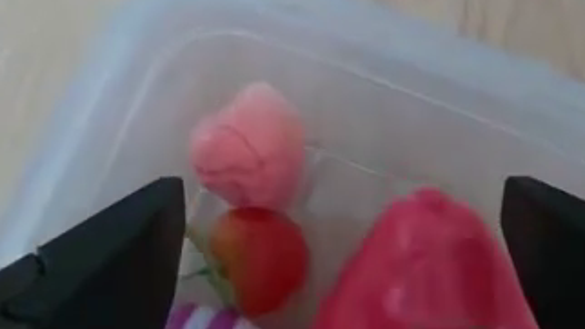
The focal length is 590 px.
Q1. Suppose a calibration error shifted a marker from the large red strawberry at <426, 317> to the small red strawberry at <260, 255>. In which direction is the shift, right or left?
A1. Left

Q2. Drawing a vertical line through the large red strawberry at <426, 317>, how many of the small red strawberry at <260, 255> and the large red strawberry at <426, 317> lie strictly to its right in the picture: none or one?
A2. None

